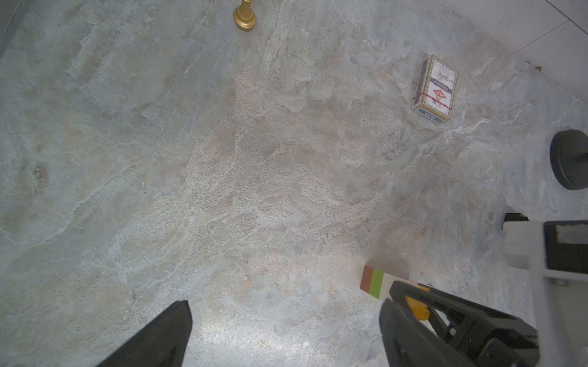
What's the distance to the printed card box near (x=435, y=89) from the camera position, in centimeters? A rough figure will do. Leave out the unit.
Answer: 32
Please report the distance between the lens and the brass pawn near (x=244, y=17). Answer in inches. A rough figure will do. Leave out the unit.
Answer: 10
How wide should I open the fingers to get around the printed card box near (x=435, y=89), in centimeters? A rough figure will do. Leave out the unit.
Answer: 6
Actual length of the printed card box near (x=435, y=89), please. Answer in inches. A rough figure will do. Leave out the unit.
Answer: 4
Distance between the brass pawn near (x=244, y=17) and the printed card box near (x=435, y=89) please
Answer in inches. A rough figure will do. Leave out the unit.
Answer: 12
